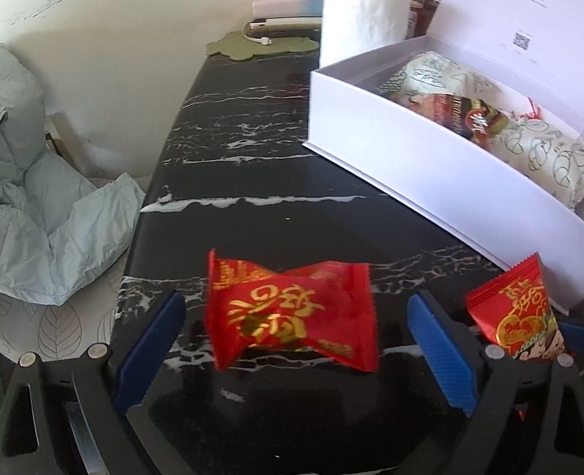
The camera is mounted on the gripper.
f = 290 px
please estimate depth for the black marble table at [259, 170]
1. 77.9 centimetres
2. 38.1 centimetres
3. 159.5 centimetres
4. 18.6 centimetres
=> 4.
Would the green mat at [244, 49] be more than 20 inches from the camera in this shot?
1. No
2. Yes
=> 1.
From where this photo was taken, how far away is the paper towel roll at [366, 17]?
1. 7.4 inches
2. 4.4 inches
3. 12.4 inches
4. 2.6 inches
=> 1.
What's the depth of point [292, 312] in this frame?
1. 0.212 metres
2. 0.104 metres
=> 2.
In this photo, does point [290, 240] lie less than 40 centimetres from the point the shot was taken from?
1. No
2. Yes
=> 2.
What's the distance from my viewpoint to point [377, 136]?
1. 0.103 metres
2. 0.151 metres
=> 2.
